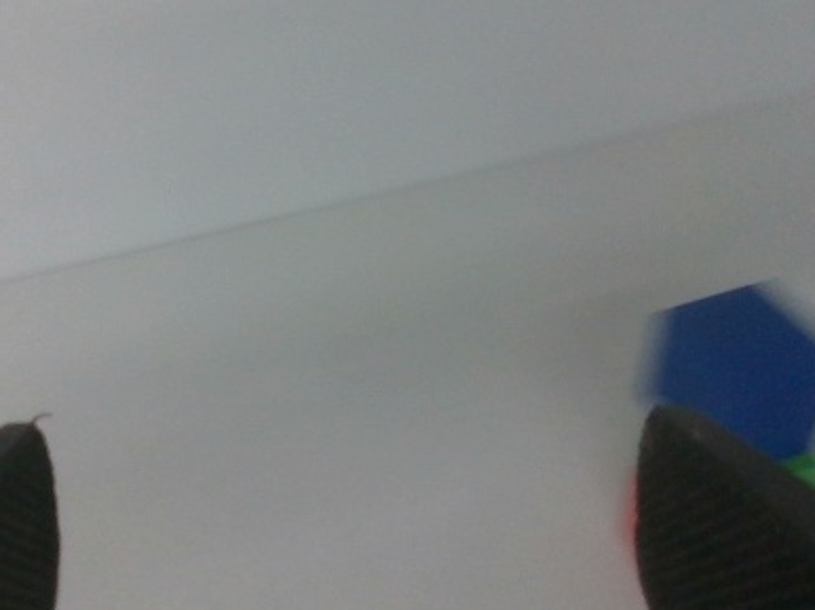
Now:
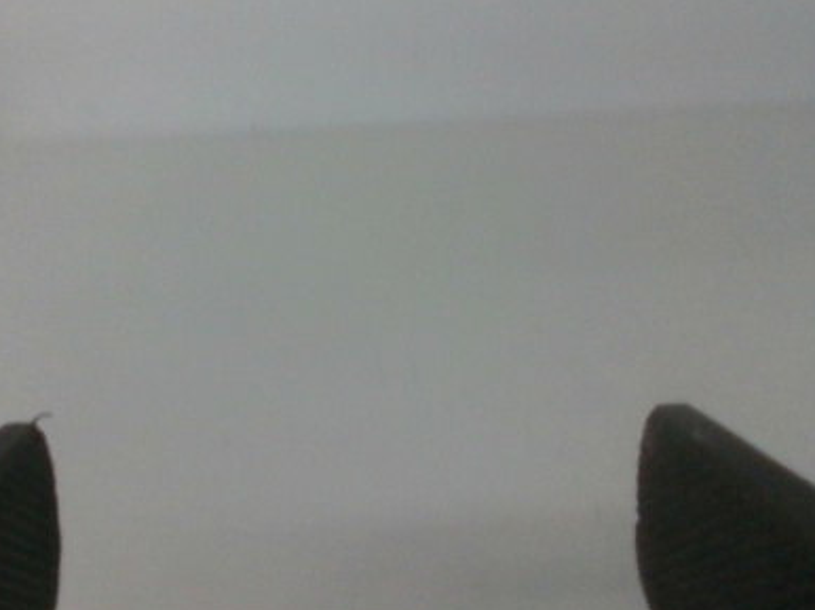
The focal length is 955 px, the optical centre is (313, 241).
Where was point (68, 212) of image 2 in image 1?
out of view
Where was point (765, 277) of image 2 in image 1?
[430, 394]
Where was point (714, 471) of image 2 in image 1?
on the gripper
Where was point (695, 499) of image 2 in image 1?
on the gripper
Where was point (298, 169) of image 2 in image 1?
[7, 325]
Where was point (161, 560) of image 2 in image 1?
out of view
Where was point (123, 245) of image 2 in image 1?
out of view
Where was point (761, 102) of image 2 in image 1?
[421, 166]
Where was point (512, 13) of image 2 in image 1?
[188, 136]
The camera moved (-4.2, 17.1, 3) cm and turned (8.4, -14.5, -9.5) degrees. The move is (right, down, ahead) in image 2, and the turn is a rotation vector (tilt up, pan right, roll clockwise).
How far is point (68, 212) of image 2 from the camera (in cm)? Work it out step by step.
Same point in image 1: out of view, so can't triangulate
Depth by eye ≈ 56.4 cm
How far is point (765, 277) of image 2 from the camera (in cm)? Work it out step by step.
Same point in image 1: (430, 394)
Lens distortion: small
Corrected for the turn = (430, 394) rotated by (-8.4, 14.5, 9.5) degrees = (655, 598)
Shift in y = 598 - 277 = 321 px
Pixels from centre = 598 - 241 = 357 px
Depth = (focal length × move down - pixels from centre × move ahead) / shift = (955 × 17.1 - 357 × 3) / 321 = (16330.5 - 1071) / 321 = 15259.5 / 321 = 47.5 cm
